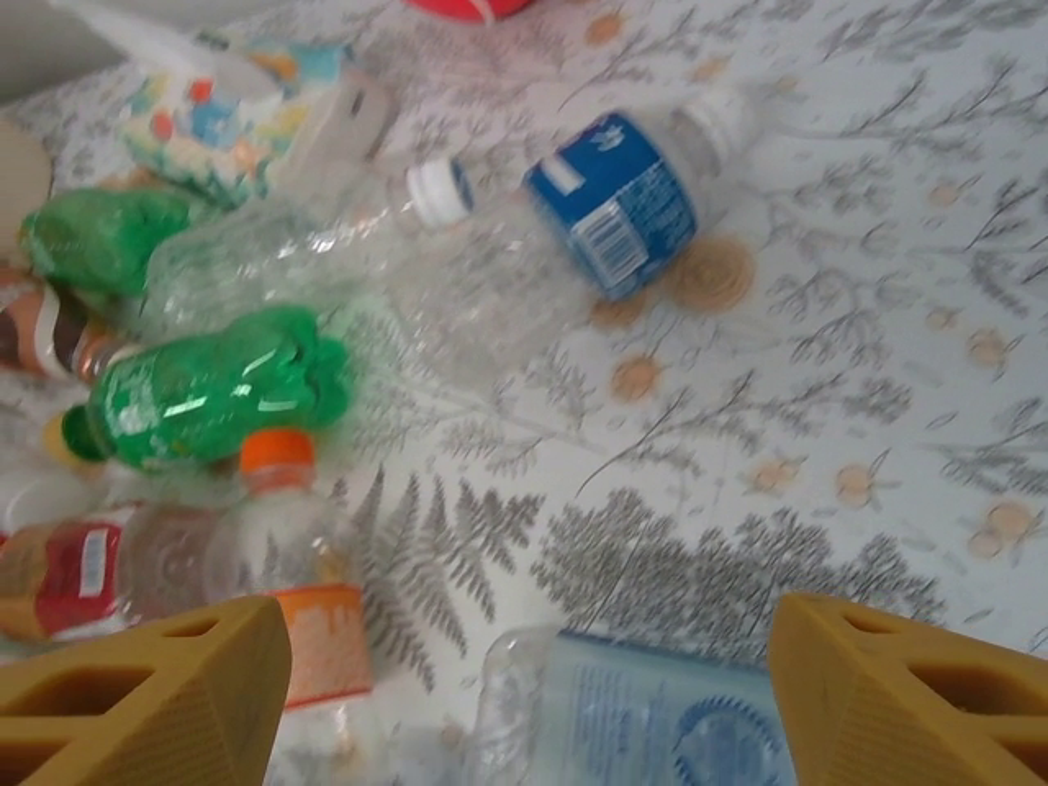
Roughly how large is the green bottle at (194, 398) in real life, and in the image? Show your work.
True size: about 14.8 cm
Endpoints: (64, 441), (346, 350)
Size in pixels = sqrt((346 - 64)^2 + (441 - 350)^2) = 296 px
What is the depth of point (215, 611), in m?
0.084
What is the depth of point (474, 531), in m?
0.278
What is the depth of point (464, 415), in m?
0.297
